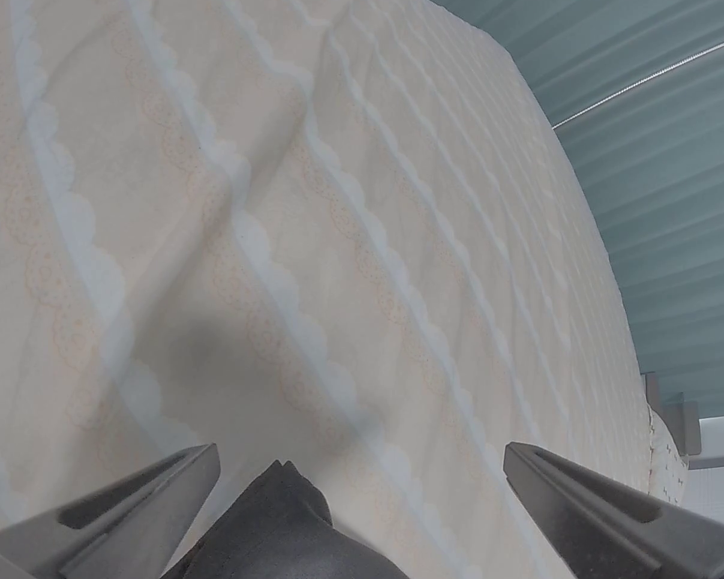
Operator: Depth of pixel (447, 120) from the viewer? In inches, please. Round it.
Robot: 13 inches
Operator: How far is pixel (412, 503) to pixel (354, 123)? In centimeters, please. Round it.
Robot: 27 centimeters
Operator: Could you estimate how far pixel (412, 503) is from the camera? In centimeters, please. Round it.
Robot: 17 centimeters
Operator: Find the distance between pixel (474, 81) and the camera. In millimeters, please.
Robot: 452 millimeters
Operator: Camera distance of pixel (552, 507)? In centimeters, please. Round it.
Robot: 6 centimeters
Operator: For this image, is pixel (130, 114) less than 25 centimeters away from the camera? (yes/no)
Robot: yes
